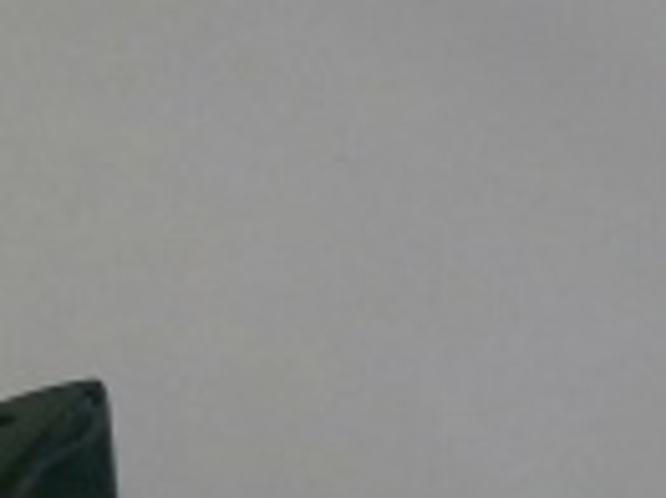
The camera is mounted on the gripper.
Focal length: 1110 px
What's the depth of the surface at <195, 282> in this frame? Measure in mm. 200
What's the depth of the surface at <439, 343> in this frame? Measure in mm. 199
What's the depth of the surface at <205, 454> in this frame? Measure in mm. 170
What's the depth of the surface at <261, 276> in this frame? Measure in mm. 204
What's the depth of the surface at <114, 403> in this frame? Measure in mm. 175
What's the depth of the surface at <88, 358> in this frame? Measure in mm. 181
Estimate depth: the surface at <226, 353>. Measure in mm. 188
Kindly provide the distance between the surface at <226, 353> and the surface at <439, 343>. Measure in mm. 39
